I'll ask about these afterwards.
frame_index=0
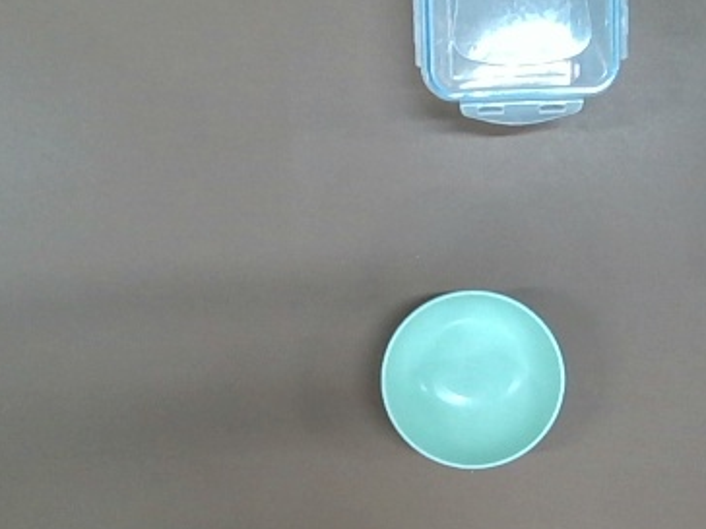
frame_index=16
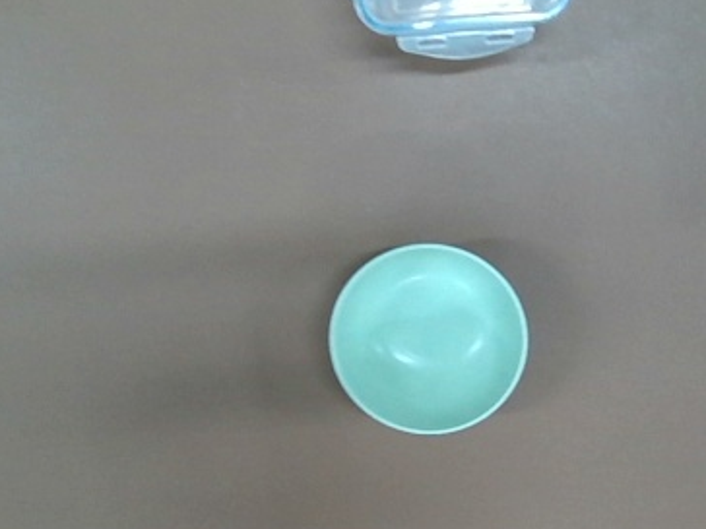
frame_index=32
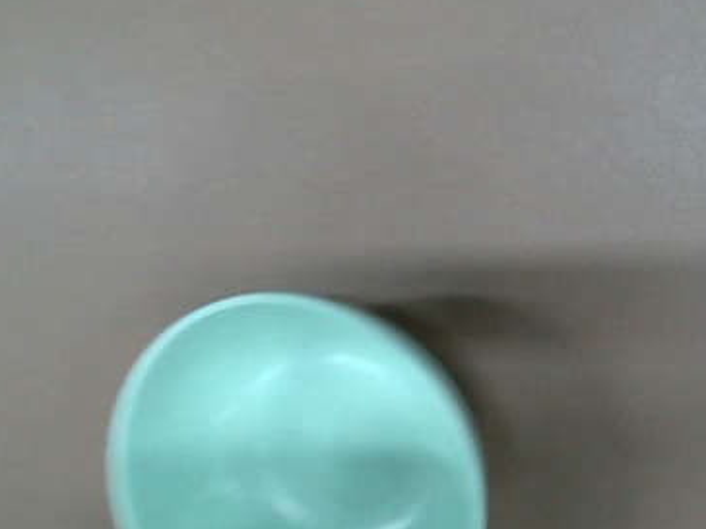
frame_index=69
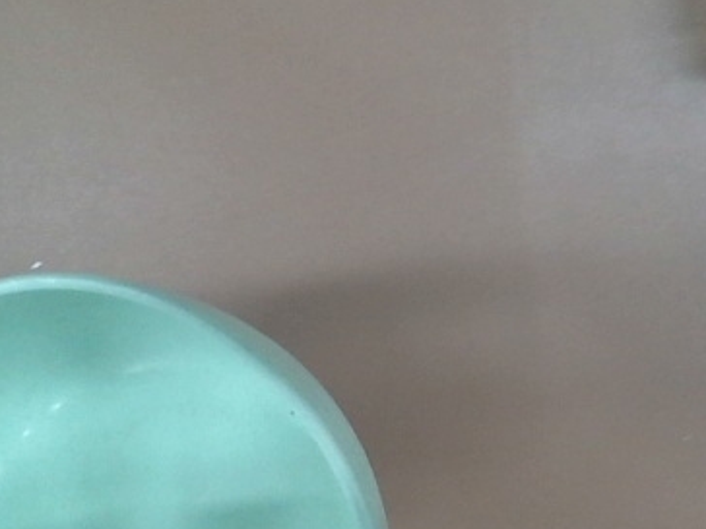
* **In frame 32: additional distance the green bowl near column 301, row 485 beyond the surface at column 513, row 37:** 1.6 inches.
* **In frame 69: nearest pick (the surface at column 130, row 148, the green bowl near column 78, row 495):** The green bowl near column 78, row 495.
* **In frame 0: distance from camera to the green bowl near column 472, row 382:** 23.1 inches.
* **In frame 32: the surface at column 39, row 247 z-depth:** 13.4 inches.
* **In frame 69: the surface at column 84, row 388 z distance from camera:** 7.1 inches.
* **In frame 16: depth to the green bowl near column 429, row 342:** 21.8 inches.
